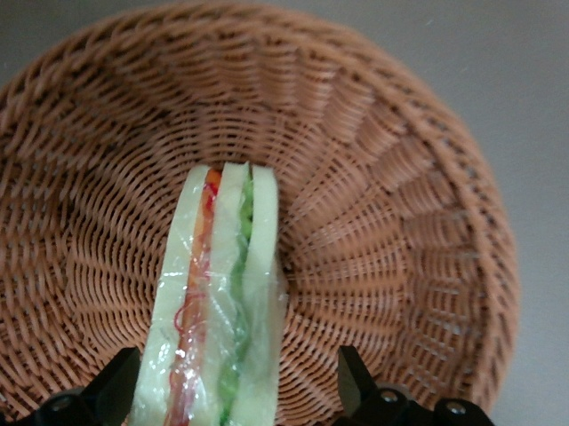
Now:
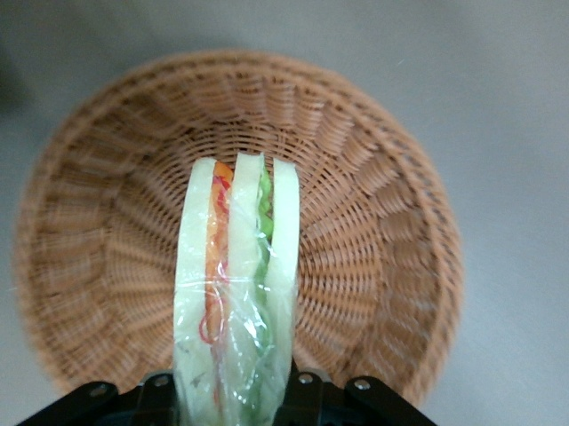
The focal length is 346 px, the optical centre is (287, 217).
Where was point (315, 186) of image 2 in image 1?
[322, 182]
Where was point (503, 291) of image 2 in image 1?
[554, 308]
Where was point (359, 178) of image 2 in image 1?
[378, 171]
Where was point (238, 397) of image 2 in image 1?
out of view
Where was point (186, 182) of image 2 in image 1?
[168, 176]
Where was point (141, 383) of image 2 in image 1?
on the gripper
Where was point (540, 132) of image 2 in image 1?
out of view
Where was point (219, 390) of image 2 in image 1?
moved
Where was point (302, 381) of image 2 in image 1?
on the gripper
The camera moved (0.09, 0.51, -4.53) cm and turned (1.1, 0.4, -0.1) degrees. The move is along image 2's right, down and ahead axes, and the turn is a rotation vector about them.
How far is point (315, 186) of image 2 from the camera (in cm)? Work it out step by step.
Match in image 1: (322, 182)
Lens distortion: small
Corrected for the turn = (322, 182) rotated by (-1.1, -0.4, 0.1) degrees = (320, 189)
Shift in x = 320 - 315 = 5 px, too small to triangulate
Depth ≈ 24.5 cm
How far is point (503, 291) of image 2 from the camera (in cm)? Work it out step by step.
Match in image 1: (554, 308)
Lens distortion: small
Corrected for the turn = (554, 308) rotated by (-1.1, -0.4, 0.1) degrees = (551, 315)
Shift in x = 551 - 503 = 48 px
Pixels from centre = 551 - 287 = 264 px
Depth = (focal length · move right - pixels from centre · move ahead) / shift = (346 · 0.09 - 264 · (-4.53)) / 48 = (31.14 - (-1195.92)) / 48 = 1227.06 / 48 = 25.6 cm
